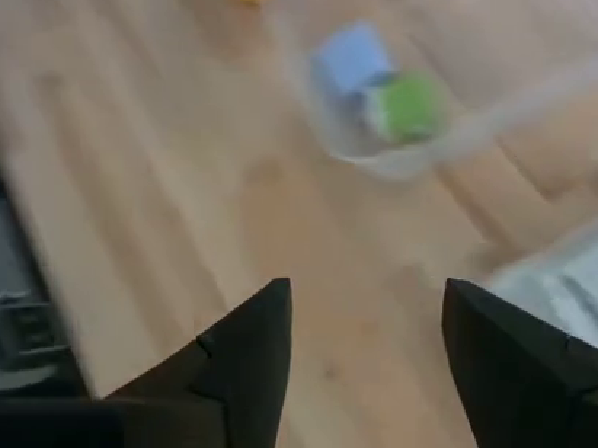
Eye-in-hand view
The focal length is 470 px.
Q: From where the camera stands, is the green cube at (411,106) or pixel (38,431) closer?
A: Pixel (38,431).
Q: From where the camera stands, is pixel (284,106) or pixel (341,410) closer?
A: Pixel (341,410).
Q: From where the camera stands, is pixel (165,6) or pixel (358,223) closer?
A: Pixel (358,223).
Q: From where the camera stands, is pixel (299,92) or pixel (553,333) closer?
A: Pixel (553,333).
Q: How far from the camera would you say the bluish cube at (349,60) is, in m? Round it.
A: Approx. 0.32 metres.
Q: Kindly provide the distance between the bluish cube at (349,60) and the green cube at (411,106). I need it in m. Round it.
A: Approx. 0.05 metres.
